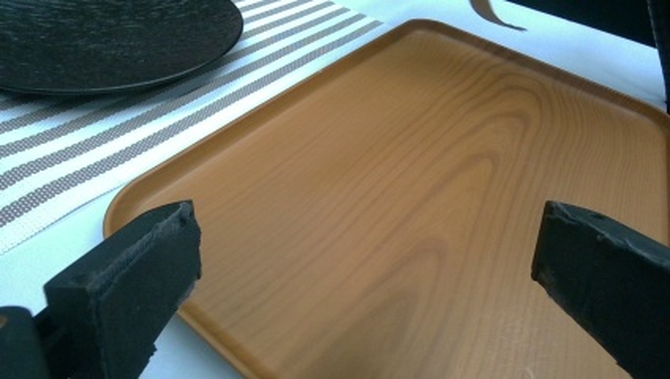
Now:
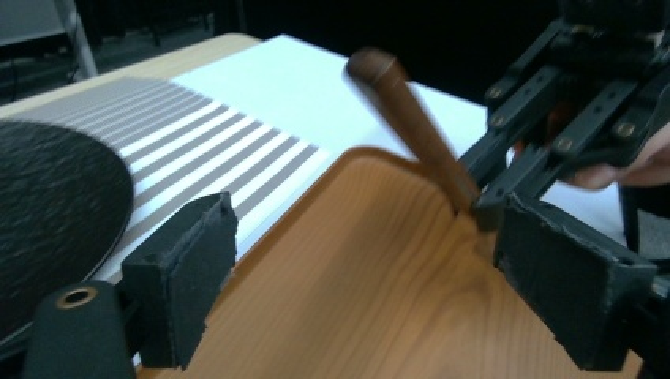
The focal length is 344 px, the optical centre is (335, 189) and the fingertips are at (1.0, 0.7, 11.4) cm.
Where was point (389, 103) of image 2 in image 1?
out of view
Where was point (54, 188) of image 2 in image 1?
[180, 18]
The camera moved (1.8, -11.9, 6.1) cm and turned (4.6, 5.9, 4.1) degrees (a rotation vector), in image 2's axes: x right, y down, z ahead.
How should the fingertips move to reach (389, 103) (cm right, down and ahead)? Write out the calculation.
Same point in image 1: out of view, so can't triangulate
Depth ~ 10.6 cm
Right of the camera = (x - centre x) * depth / focal length = (389 - 335) * 10.6 / 344 = 1.7 cm
Down from the camera = (y - centre y) * depth / focal length = (103 - 189) * 10.6 / 344 = -2.6 cm
Offset = (right, down, depth) - fingertips = (1.7, -2.6, 10.6) - (1.0, 0.7, 11.4) = (0.7, -3.3, -0.8) cm
Between the fingers? no
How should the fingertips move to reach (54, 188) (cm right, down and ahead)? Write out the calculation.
Same point in image 1: (180, 18)
Lens distortion: small
Without the rotation = (180, 18) rotated by (-4.6, -5.9, -4.1) degrees = (130, 56)
Shift in y = 56 - 188 = -132 px
Pixels from centre = 56 - 189 = -133 px
Depth = (focal length * move down - pixels from centre * move ahead) / shift = (344 * (-11.9) - (-133) * 6.1) / (-132) = (-4093.6 - (-811.3)) / (-132) = -3282.3 / (-132) = 24.9 cm
Right of the camera ~ -20.6 cm
Down from the camera ~ -0.1 cm
Offset = (right, down, depth) - fingertips = (-20.6, -0.1, 24.9) - (1.0, 0.7, 11.4) = (-21.6, -0.8, 13.5) cm
Between the fingers? no
